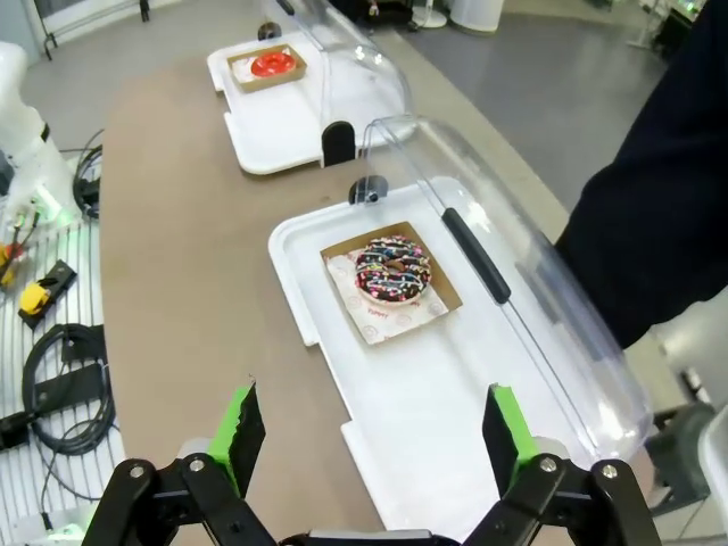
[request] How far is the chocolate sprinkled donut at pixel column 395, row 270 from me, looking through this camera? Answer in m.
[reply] Looking through the camera, the chocolate sprinkled donut at pixel column 395, row 270 is about 0.495 m away.
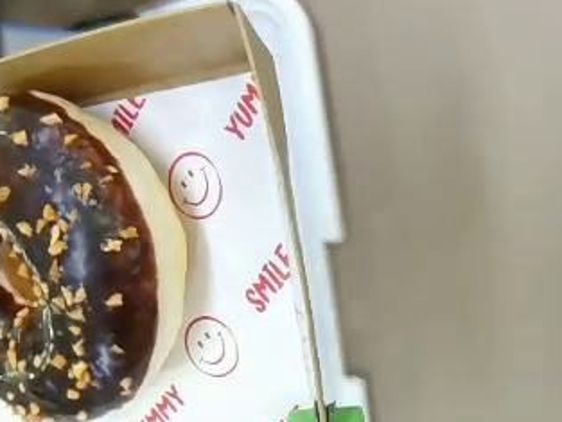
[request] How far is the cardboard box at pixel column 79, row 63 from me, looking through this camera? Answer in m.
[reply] Looking through the camera, the cardboard box at pixel column 79, row 63 is about 0.175 m away.
